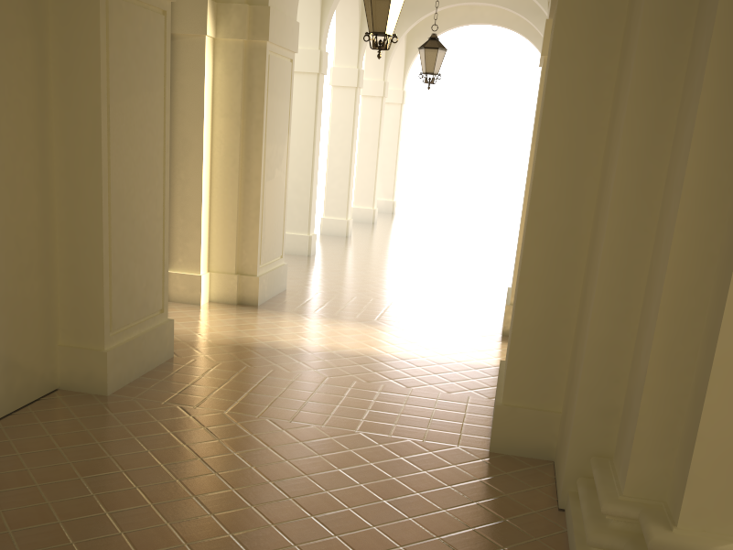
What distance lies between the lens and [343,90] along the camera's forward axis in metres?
20.0

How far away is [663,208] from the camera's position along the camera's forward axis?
4.95 metres

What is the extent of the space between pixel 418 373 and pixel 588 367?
11.5 ft

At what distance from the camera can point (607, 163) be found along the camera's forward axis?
587 centimetres

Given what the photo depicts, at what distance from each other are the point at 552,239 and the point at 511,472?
186 centimetres

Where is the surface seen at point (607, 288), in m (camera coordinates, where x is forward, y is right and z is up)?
(5.38, 1.59, -0.10)

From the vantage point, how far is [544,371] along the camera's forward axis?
6.54 meters

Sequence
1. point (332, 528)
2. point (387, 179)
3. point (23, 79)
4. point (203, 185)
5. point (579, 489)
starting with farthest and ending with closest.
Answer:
point (387, 179) > point (203, 185) > point (23, 79) > point (579, 489) > point (332, 528)

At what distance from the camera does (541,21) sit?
22707 millimetres

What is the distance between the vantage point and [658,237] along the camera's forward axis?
16.3 ft

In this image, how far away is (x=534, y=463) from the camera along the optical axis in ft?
21.3

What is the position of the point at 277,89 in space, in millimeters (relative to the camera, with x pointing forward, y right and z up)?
(11774, -1266, 2604)

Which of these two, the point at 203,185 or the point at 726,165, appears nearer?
the point at 726,165

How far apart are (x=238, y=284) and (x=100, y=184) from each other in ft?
15.4

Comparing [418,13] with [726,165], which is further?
[418,13]

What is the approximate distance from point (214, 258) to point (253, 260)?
1.87 ft

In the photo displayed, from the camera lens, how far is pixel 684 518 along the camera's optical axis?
440 centimetres

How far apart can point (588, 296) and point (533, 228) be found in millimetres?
860

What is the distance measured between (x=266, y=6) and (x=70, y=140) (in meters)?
4.80

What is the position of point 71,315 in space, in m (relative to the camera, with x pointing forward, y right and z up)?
(7.25, -2.69, -0.36)

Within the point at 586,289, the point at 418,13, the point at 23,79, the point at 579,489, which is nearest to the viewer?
the point at 579,489

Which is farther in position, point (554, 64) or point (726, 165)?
point (554, 64)

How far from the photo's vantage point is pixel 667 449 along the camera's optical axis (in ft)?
15.4
